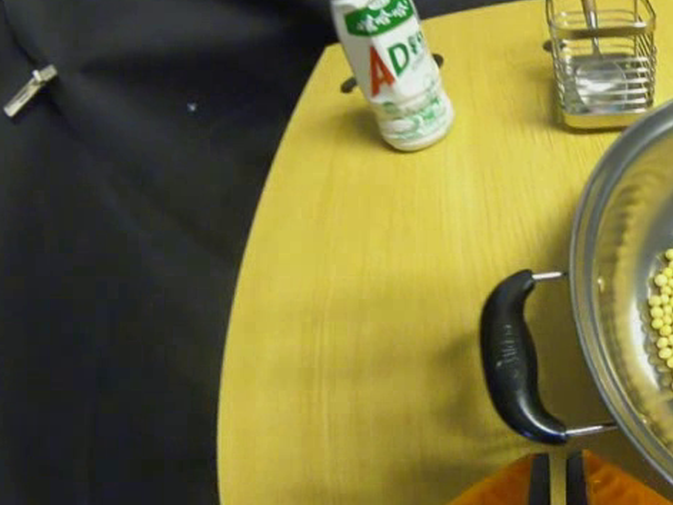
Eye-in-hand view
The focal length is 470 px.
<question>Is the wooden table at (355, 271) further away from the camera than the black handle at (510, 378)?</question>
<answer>yes</answer>
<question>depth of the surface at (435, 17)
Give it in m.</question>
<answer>I'd say 0.561 metres.</answer>
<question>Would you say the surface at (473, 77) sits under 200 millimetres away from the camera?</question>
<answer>no</answer>
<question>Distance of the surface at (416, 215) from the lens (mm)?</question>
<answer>Somewhere near 319 millimetres.</answer>
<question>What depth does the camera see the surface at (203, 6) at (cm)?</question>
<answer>57.3 centimetres or so.</answer>
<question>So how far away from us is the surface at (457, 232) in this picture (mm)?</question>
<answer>294 millimetres.</answer>
